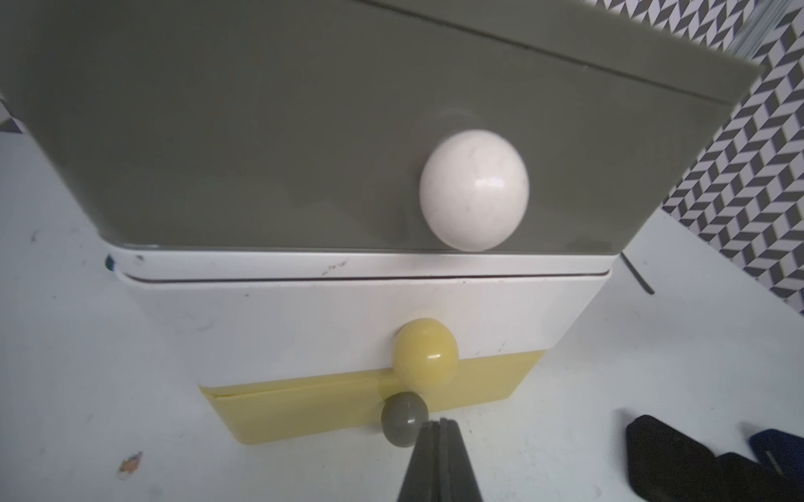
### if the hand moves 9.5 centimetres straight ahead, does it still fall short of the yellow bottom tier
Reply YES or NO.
NO.

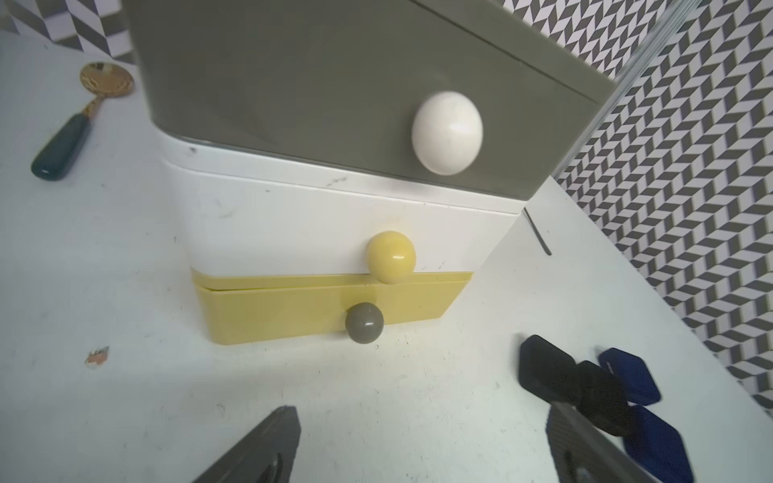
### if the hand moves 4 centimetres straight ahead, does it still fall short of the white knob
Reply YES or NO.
YES.

